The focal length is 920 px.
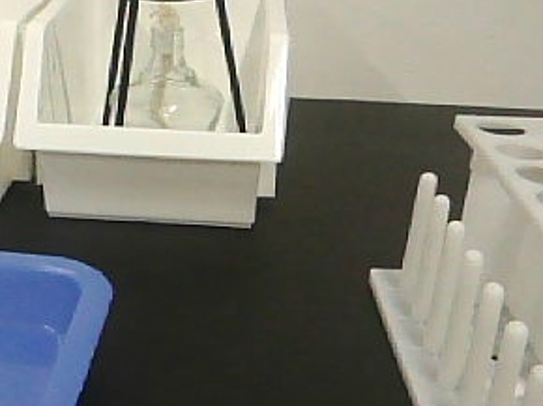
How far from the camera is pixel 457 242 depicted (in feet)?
1.37

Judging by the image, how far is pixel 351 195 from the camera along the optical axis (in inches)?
24.70

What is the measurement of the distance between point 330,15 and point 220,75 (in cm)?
18.6

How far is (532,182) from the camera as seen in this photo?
42.6cm

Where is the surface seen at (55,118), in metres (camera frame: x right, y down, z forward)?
(-0.137, -0.054, 0.580)

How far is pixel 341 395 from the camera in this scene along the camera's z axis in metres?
0.42

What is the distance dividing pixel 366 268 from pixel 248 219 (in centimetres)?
7.8

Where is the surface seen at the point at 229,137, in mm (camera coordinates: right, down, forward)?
(-24, -37, 526)

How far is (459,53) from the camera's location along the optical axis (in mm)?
804

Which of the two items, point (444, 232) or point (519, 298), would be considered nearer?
point (519, 298)

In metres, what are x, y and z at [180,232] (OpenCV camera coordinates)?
(-0.054, 0.018, 0.556)

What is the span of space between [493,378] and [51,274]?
204 mm

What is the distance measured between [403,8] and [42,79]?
14.10 inches

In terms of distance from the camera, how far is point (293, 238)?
559 millimetres

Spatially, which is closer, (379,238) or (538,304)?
(538,304)

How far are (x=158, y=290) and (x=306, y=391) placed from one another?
0.367ft

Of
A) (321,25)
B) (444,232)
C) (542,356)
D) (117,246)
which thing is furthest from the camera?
(321,25)

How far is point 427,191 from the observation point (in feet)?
1.54

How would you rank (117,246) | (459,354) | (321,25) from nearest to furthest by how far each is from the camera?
1. (459,354)
2. (117,246)
3. (321,25)

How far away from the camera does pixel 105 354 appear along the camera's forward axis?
0.43 metres

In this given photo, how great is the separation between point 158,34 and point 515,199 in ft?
0.90

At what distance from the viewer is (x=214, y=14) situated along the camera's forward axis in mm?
615
